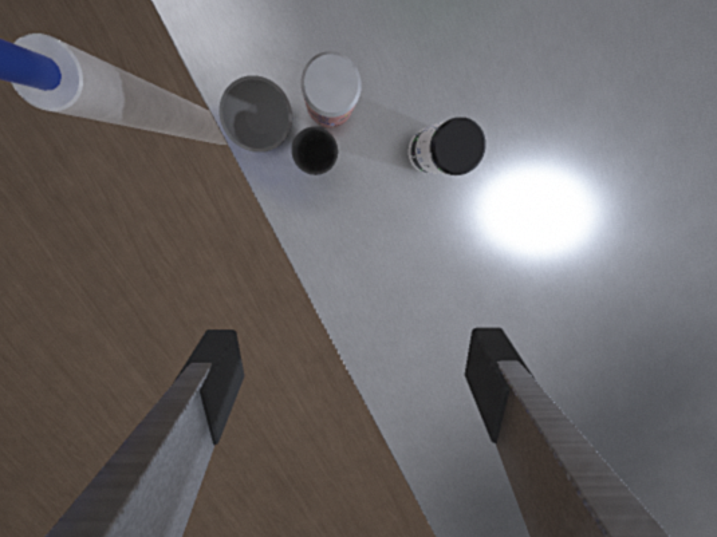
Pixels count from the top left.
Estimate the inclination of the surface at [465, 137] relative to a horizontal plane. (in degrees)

0

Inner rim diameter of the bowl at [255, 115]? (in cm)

8.6

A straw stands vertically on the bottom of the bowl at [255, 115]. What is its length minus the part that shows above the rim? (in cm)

3.4

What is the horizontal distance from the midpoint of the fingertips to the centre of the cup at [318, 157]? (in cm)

7.1

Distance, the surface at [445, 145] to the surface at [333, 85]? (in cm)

14.3

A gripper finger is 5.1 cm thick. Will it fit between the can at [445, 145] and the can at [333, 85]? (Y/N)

Y

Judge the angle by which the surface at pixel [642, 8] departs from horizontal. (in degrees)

0

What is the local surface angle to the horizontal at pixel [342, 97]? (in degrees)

0

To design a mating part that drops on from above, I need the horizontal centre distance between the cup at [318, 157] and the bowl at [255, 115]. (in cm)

9.0

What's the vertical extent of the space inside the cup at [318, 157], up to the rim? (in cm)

7.2

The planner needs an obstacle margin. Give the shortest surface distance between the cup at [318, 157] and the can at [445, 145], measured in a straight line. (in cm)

10.7

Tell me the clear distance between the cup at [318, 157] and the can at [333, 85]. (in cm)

0.9

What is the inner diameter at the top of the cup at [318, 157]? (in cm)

5.2

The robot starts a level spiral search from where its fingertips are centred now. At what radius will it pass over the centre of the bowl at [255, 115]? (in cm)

15.0

